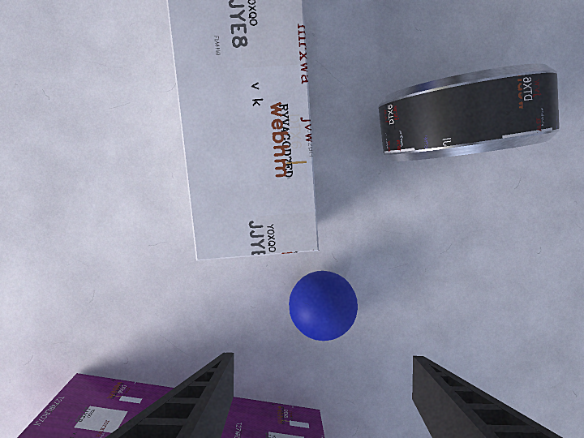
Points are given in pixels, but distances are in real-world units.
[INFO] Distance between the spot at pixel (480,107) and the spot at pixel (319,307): 130 mm
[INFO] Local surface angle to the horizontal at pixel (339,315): 20 degrees
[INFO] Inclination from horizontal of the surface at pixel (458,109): 27 degrees
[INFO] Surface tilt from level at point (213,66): 0 degrees
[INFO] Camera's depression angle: 81 degrees
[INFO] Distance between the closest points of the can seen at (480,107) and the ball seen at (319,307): 76 mm
